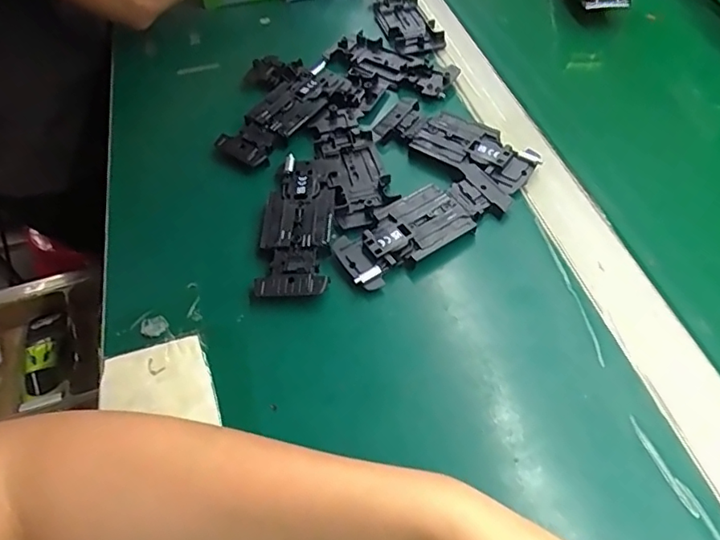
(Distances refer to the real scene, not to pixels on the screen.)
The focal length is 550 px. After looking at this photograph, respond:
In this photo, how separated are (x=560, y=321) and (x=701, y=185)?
0.195m

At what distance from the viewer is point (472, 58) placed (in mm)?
490

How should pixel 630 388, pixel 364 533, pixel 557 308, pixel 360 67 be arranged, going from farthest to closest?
pixel 360 67 > pixel 557 308 > pixel 630 388 > pixel 364 533

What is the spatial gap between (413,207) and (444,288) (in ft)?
0.196

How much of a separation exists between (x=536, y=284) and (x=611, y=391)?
0.258 ft

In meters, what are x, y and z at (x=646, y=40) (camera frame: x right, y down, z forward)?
(0.284, -0.227, 0.541)

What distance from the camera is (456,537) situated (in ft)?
0.682

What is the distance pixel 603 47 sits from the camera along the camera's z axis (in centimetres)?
55.6

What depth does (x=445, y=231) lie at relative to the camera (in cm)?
36.1

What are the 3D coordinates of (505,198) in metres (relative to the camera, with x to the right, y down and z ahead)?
(0.102, -0.050, 0.383)

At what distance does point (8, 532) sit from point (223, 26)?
0.485 meters

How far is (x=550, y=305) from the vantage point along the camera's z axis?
33.8cm

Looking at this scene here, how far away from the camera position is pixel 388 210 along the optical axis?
0.371 meters

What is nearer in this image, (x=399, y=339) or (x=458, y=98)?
(x=399, y=339)

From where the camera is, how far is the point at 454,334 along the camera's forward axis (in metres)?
0.336

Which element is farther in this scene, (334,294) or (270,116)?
(270,116)

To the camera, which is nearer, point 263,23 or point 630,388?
point 630,388

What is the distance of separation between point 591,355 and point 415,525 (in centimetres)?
16.0

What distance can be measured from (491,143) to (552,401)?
197 millimetres

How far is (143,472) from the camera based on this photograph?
0.779ft

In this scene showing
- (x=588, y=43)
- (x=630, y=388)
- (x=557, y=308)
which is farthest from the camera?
(x=588, y=43)

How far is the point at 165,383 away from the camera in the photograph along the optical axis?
31.6 centimetres

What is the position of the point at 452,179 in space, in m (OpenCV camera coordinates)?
(0.066, -0.064, 0.388)
